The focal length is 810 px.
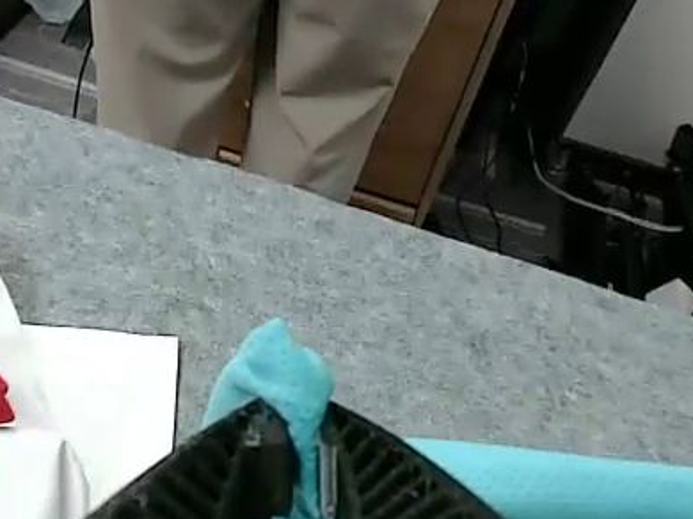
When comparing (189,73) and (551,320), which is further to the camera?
(189,73)

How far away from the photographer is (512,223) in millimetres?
1241

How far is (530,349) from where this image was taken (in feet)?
1.311

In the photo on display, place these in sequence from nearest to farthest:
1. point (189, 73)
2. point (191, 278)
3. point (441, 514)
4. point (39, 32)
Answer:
point (441, 514) < point (191, 278) < point (189, 73) < point (39, 32)

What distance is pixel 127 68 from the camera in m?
0.709

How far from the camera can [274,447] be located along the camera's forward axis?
0.121 meters

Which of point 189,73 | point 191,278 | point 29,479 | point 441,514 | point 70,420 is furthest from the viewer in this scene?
point 189,73

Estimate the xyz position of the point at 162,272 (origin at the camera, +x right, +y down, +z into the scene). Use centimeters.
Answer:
(-9.0, 0.7, 39.5)

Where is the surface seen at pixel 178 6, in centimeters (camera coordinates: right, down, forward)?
(-13.5, -20.2, 65.4)

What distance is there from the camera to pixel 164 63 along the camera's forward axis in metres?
0.698

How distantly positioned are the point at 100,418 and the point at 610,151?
1.079 m

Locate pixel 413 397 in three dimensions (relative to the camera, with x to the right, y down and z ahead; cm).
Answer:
(3.0, 6.3, 36.8)

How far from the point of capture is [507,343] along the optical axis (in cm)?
40.0

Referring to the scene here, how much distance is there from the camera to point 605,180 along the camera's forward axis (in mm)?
1259

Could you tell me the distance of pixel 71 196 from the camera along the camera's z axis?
421 millimetres

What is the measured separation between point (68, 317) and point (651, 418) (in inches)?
10.78

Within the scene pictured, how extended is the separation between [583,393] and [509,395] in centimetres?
3.7

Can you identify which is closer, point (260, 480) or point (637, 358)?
point (260, 480)

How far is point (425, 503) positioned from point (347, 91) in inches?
25.99

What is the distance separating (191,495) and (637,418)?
0.320 metres

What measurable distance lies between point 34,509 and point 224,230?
8.20 inches

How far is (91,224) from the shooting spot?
0.410 metres

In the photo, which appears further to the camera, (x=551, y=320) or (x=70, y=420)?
(x=551, y=320)
